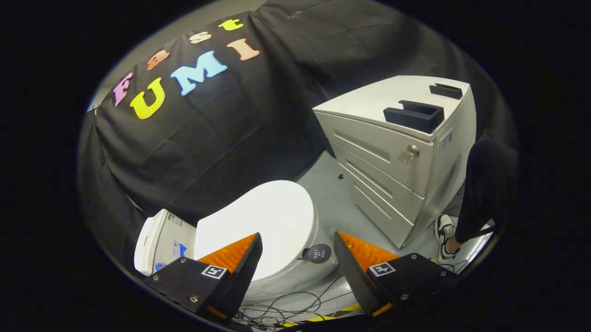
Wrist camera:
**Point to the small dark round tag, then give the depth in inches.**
(319, 253), 7.7 inches

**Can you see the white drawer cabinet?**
yes

